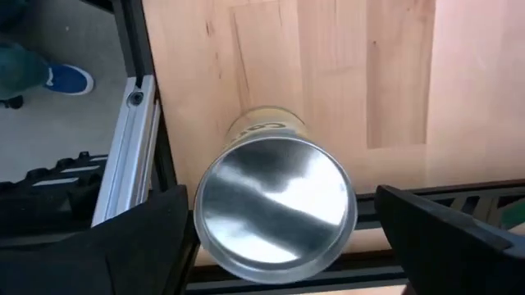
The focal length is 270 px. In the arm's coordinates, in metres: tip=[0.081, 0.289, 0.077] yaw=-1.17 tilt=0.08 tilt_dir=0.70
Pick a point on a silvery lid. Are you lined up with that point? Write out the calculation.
Silvery lid: at (275, 208)
Going straight down, the gripper lands at: (285, 195)
Gap right in the image ≈ -0.004 m
Gap up in the image ≈ -0.005 m
Image right, in the arm's axes = (cos(yaw), sin(yaw)) = (cos(-1.17), sin(-1.17)) = (0.390, -0.921)
Image up, in the arm's axes = (-sin(yaw), cos(yaw)) = (0.921, 0.390)
Move = gap right × image right + gap up × image up = -0.004 × (0.390, -0.921) + (-0.005) × (0.921, 0.390) = (-0.006, 0.002) m
New position = tip + move = (0.081, 0.289) + (-0.006, 0.002) = (0.075, 0.291) m
Distance to move = √((-0.006)² + 0.002²) = 0.006 m
Lined up (within 0.02 m)? 0.006 < 0.02, so yes
